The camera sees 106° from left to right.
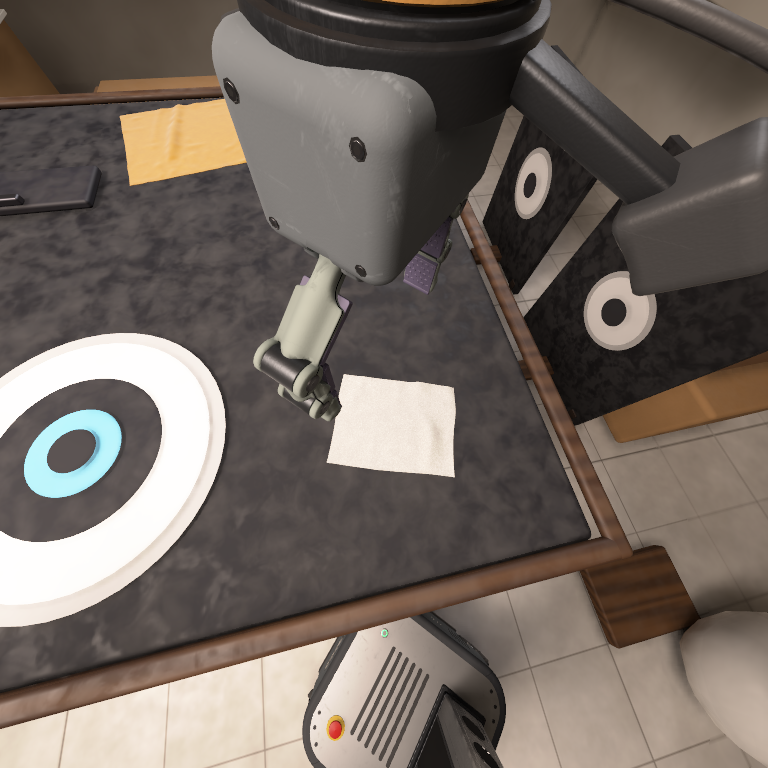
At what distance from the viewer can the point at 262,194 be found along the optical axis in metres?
0.085

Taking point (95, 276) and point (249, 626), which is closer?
point (249, 626)

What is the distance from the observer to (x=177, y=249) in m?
0.658

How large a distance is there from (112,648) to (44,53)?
11.627 ft

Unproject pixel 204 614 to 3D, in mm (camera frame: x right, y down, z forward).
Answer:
(-250, 322, 401)

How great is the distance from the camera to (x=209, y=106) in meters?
0.885

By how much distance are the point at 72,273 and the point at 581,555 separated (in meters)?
1.107

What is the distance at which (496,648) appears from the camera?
101.7 centimetres

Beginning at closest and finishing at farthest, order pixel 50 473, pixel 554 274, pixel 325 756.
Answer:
1. pixel 50 473
2. pixel 325 756
3. pixel 554 274

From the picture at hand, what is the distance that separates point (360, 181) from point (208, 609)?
55.2 cm

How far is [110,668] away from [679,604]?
1.642m

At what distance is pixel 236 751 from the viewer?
89.2 centimetres

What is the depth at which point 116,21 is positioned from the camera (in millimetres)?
1863

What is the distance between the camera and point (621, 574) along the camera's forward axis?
42.42 inches

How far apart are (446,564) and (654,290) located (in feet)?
1.542

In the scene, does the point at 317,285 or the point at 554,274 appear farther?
the point at 554,274

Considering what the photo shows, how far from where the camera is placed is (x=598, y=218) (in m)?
1.929

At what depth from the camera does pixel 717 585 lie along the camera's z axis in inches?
44.08

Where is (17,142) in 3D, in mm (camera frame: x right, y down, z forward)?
(-1000, -659, 783)

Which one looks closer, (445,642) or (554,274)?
(445,642)

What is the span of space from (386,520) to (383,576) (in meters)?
0.075

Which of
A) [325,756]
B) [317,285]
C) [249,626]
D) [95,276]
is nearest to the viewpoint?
[317,285]

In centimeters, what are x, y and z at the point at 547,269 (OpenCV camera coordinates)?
(98.5, -69.0, 173.1)
